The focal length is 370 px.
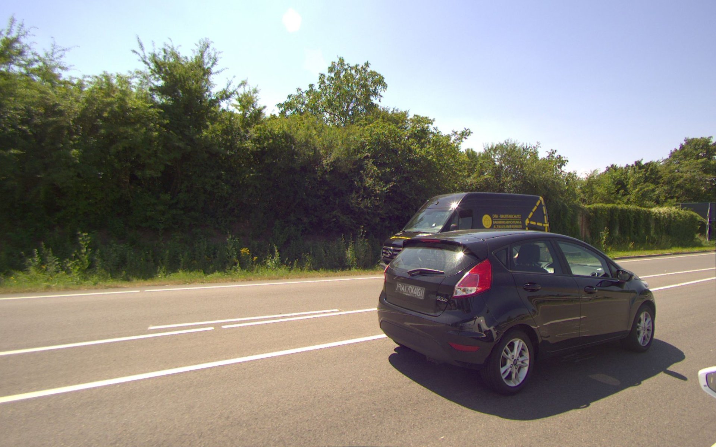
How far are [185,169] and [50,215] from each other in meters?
4.64

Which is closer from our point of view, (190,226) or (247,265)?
(247,265)

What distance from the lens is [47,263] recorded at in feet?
32.5

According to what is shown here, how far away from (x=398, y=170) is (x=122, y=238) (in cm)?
1242

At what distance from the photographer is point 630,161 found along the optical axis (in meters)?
46.6

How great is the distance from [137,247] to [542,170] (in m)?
21.1

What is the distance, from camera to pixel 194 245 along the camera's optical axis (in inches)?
536

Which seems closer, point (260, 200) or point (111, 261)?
point (111, 261)

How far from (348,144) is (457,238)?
522 inches

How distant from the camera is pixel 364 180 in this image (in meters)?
15.9

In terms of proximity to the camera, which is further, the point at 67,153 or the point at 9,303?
the point at 67,153

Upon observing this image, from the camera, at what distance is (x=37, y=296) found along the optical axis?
23.8 ft

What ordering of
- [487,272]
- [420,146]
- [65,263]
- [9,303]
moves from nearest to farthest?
[487,272] < [9,303] < [65,263] < [420,146]

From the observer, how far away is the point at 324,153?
16481mm

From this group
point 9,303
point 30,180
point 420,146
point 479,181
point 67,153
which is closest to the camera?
point 9,303

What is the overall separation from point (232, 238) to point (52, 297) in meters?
7.06

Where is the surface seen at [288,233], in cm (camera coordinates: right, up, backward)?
(-303, -30, -1535)

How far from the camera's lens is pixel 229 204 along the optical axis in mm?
15031

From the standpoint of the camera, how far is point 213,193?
14678 mm

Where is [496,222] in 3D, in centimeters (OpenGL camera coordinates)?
(413, 12, -1115)

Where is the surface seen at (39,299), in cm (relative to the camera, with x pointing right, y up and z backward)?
(-619, -135, -706)

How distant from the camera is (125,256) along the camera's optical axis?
11.7 metres

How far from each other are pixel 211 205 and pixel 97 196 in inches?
151
